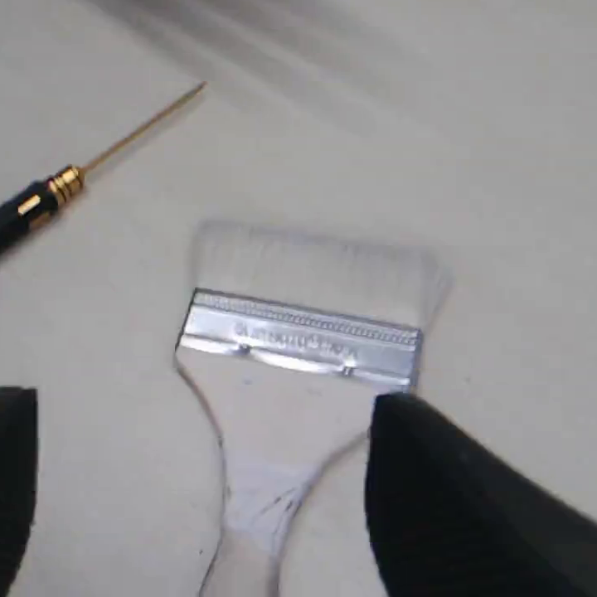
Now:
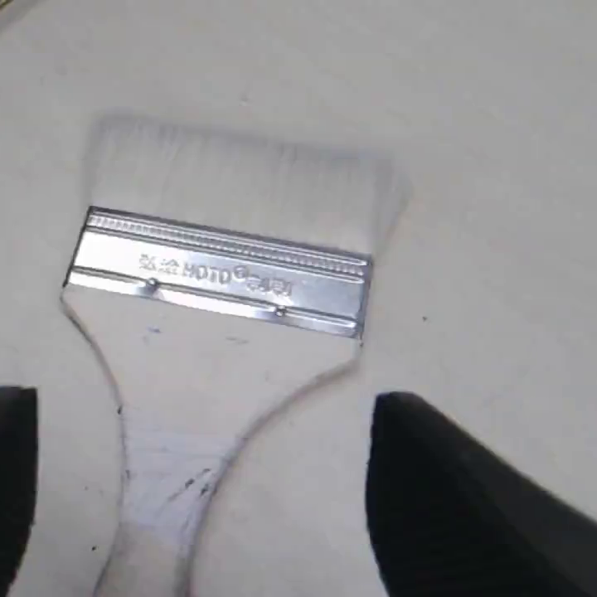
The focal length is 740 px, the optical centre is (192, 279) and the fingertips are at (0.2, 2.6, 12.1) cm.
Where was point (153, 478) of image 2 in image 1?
[247, 494]
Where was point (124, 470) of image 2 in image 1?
[225, 488]
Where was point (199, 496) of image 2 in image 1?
[285, 510]
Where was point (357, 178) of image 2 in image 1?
[408, 268]
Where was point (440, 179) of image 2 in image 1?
[477, 270]
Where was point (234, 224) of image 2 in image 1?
[308, 302]
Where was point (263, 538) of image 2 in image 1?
[337, 547]
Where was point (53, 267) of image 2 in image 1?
[167, 334]
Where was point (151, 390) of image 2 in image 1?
[245, 428]
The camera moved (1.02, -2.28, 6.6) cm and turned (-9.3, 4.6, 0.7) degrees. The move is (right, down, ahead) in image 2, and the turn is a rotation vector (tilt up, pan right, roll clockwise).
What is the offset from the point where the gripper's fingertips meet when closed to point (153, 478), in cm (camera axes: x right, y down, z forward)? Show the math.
Match in image 1: (247, 494)
Lens distortion: small
With the camera's turn undone = (247, 494) rotated by (9.3, -4.6, -0.7) degrees = (188, 368)
Disparity in y = 368 - 478 = -110 px
Pixels from centre = 368 - 279 = 89 px
Depth = (focal length * move down - pixels from centre * move ahead) / disparity = (740 * (-2.28) - 89 * 6.6) / (-110) = (-1687.2 - 587.4) / (-110) = -2274.6 / (-110) = 20.7 cm
Right of the camera = (x - centre x) * depth / focal length = (153 - 192) * 20.7 / 740 = -1.1 cm
Down from the camera = (y - centre y) * depth / focal length = (478 - 279) * 20.7 / 740 = 5.6 cm
Offset = (right, down, depth) - fingertips = (-1.1, 5.6, 20.7) - (0.2, 2.6, 12.1) = (-1.3, 3.0, 8.6) cm
Between the fingers? no
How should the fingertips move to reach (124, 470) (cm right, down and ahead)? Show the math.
Match in image 1: (225, 488)
Lens distortion: small
With the camera's turn undone = (225, 488) rotated by (9.3, -4.6, -0.7) degrees = (167, 363)
Disparity in y = 363 - 470 = -107 px
Pixels from centre = 363 - 279 = 84 px
Depth = (focal length * move down - pixels from centre * move ahead) / disparity = (740 * (-2.28) - 84 * 6.6) / (-107) = (-1687.2 - 554.4) / (-107) = -2241.6 / (-107) = 20.9 cm
Right of the camera = (x - centre x) * depth / focal length = (124 - 192) * 20.9 / 740 = -1.9 cm
Down from the camera = (y - centre y) * depth / focal length = (470 - 279) * 20.9 / 740 = 5.4 cm
Offset = (right, down, depth) - fingertips = (-1.9, 5.4, 20.9) - (0.2, 2.6, 12.1) = (-2.1, 2.8, 8.8) cm
Between the fingers? no
